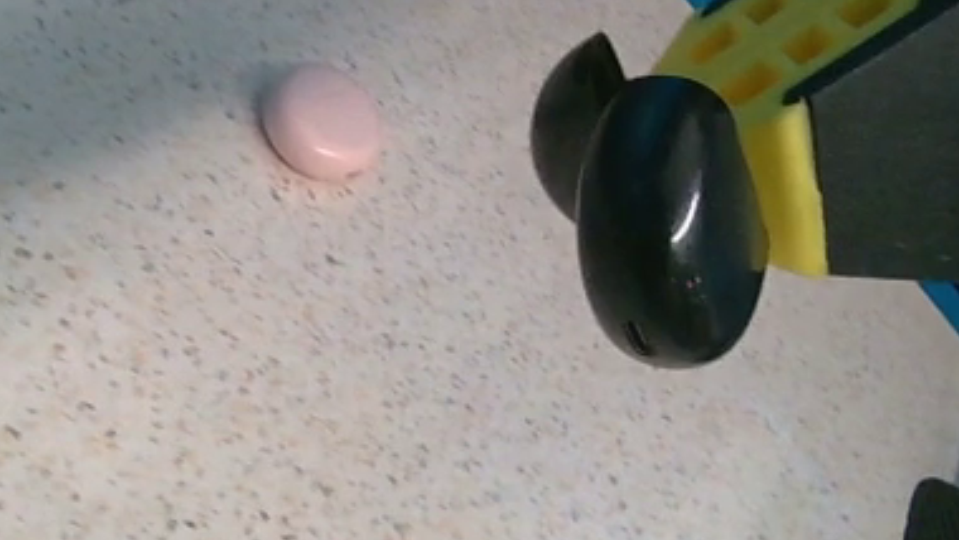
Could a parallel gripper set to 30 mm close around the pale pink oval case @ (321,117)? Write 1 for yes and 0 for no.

0

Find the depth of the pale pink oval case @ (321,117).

That's 37.6 cm.

